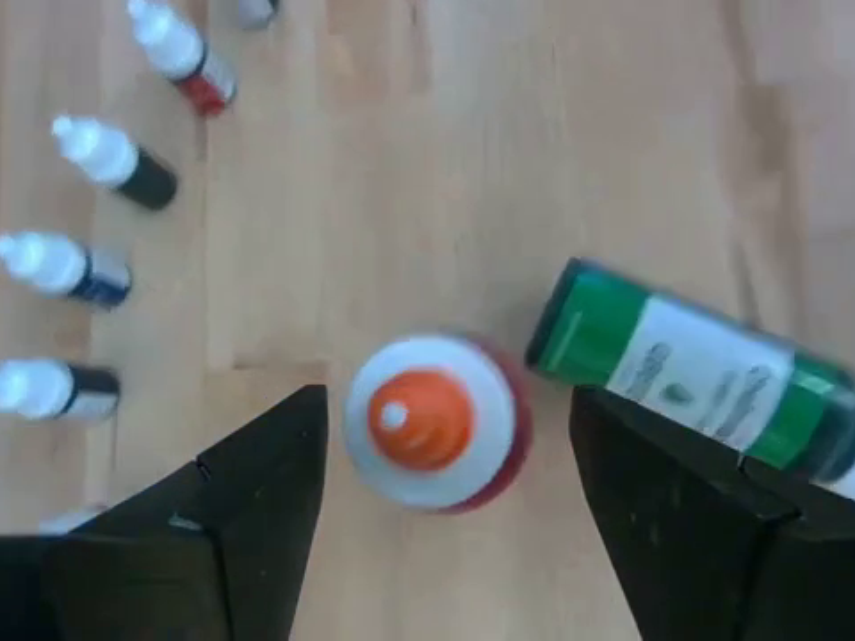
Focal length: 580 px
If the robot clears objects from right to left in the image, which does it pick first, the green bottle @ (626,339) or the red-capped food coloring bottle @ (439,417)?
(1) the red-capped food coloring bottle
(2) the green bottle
2
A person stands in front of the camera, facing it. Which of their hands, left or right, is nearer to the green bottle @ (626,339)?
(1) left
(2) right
1
